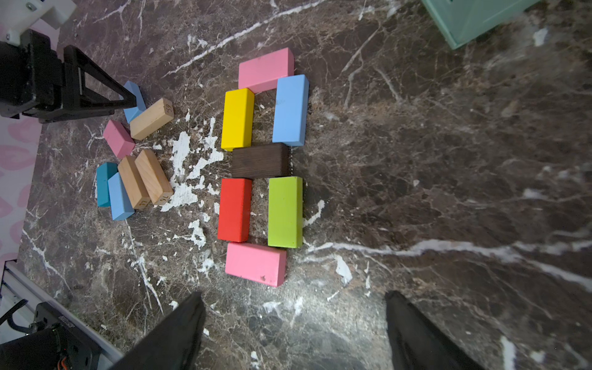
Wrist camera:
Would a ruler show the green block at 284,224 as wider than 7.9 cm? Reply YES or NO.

NO

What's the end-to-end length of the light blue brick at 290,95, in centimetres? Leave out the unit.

6

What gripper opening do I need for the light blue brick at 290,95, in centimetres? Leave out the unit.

3

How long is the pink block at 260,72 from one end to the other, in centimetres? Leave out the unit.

6

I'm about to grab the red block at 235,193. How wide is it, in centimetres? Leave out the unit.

3

